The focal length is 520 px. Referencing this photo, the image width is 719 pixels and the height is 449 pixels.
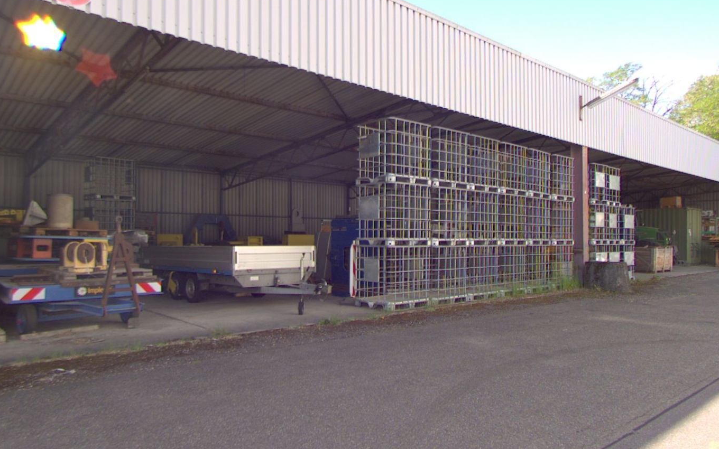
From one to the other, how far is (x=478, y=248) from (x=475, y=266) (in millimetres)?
418

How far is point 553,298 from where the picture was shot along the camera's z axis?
12172 millimetres

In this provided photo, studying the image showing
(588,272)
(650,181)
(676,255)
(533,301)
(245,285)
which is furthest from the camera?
(650,181)

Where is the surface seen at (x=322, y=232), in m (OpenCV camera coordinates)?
(-1.01, 0.22, 14.22)

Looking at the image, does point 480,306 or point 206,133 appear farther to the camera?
point 206,133

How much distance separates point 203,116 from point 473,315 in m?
10.3

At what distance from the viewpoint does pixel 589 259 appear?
14.7 m

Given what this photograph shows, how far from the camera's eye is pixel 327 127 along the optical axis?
17.8 meters

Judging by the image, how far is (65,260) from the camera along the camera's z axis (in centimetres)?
730

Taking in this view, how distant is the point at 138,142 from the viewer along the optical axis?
695 inches

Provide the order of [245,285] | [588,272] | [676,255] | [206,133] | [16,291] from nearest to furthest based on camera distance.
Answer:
[16,291]
[245,285]
[588,272]
[206,133]
[676,255]

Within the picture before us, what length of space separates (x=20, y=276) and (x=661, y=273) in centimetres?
1851

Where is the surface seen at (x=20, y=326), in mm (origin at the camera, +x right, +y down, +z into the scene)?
(-4505, 1305, 6768)

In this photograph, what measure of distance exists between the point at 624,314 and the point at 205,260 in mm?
7784

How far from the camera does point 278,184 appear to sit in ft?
82.3

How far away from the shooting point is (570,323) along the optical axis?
29.1ft

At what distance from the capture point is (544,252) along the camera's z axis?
1354 cm

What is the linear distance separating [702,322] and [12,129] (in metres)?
17.6

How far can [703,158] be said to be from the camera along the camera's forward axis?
2232 cm

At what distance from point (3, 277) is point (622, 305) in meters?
11.3

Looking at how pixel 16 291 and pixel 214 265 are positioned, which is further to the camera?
pixel 214 265

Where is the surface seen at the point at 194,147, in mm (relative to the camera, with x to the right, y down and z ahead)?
(-6067, -2712, 18990)

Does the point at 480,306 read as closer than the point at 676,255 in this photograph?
Yes
